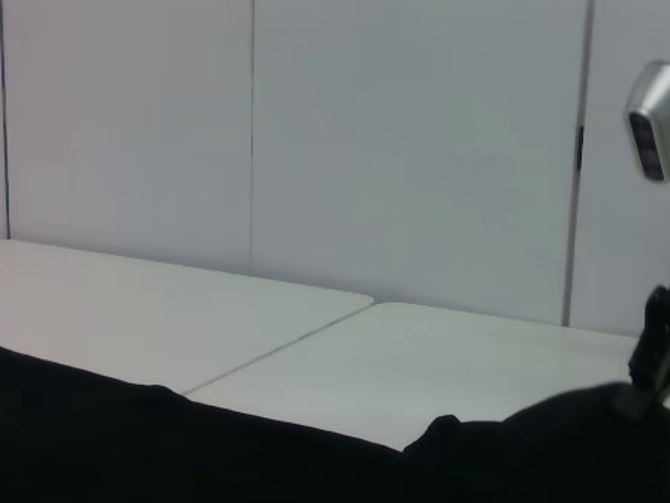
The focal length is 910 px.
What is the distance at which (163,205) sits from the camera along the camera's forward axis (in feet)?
3.307

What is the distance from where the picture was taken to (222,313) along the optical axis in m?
0.841

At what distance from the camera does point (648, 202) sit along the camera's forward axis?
773 millimetres

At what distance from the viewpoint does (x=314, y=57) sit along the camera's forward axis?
34.87 inches

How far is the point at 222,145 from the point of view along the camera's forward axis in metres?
0.957

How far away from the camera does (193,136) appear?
3.186ft

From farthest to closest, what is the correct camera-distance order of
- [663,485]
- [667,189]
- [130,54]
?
[130,54] → [667,189] → [663,485]

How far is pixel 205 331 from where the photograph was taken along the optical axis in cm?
79.0

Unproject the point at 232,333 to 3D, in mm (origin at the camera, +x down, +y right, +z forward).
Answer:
(70, -88, 787)

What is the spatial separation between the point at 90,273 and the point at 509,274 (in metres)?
0.441

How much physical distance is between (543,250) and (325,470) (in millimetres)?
381

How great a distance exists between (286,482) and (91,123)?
637mm

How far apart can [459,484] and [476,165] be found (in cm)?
40.1

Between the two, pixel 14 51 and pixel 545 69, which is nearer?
pixel 545 69

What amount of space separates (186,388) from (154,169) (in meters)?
0.400

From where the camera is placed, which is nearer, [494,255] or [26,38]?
[494,255]

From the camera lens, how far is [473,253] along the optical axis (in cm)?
85.3

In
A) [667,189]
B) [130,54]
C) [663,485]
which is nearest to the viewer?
[663,485]

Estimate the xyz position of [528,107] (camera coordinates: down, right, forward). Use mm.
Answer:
(-128, 171, 801)

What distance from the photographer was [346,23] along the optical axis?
86.3cm

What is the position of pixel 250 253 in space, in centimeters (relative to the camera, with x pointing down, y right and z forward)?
(0.2, -9.0, 96.9)

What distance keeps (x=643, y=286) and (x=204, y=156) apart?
0.464 metres

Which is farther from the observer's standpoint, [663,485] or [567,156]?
[567,156]
